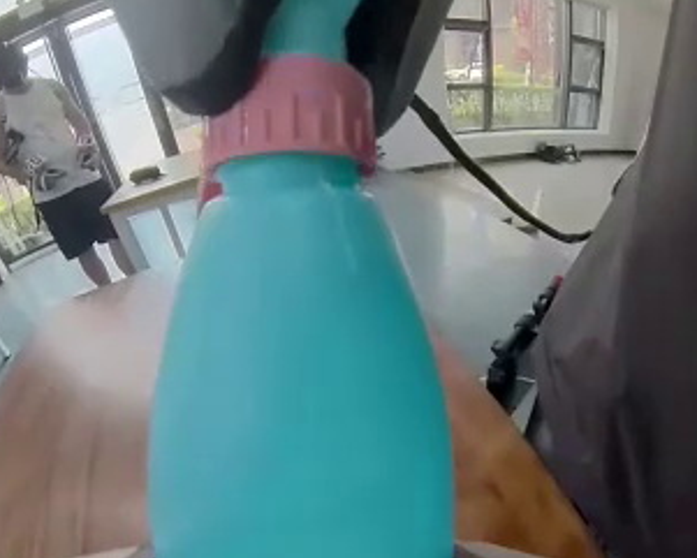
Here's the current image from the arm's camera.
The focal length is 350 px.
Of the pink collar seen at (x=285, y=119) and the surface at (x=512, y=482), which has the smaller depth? The pink collar seen at (x=285, y=119)
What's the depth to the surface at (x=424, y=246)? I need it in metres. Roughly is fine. Approx. 2.29 m
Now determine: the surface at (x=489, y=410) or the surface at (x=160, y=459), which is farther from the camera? The surface at (x=489, y=410)
